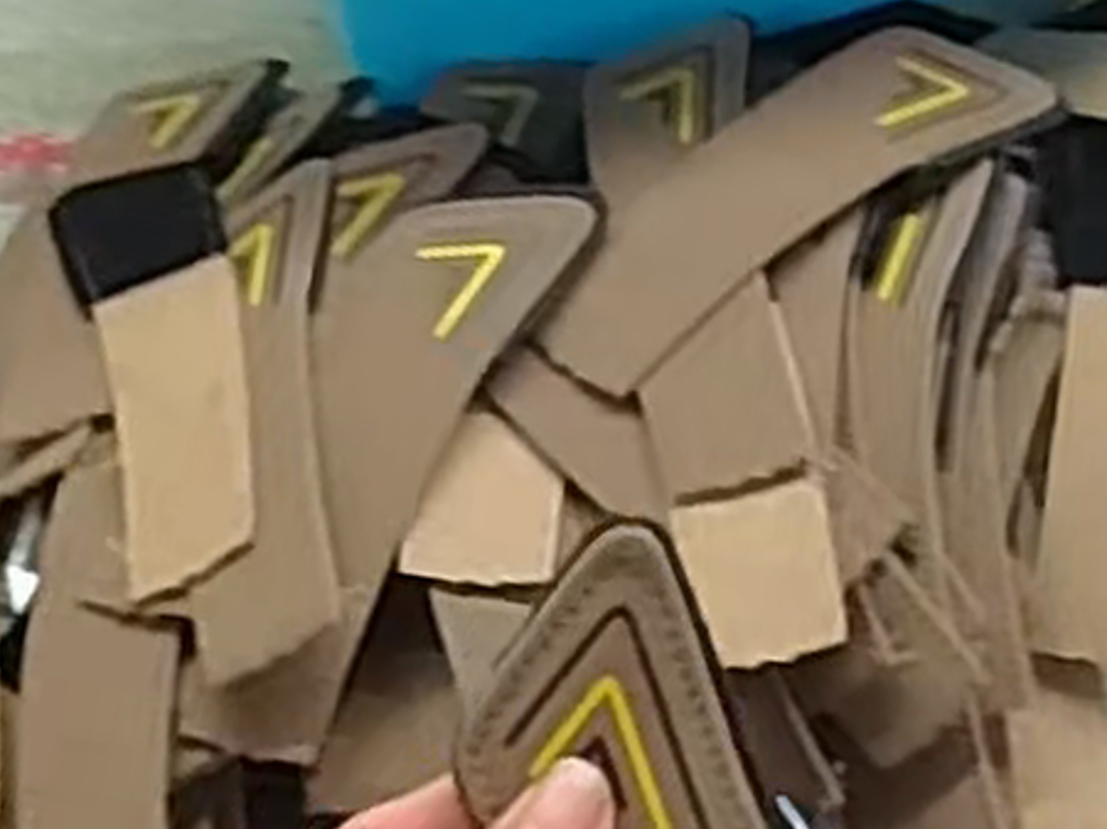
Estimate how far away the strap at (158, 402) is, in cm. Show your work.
Edge pixels: (124, 173), (208, 577)
Physical size: about 10.5 cm
Apparent size = sqrt((208 - 124)^2 + (577 - 173)^2) = 413 px
Focal length: about 1960 px
Distance from the camera = focal length * physical size / apparent size = 1960 * 10.5 / 413 = 49.8 cm
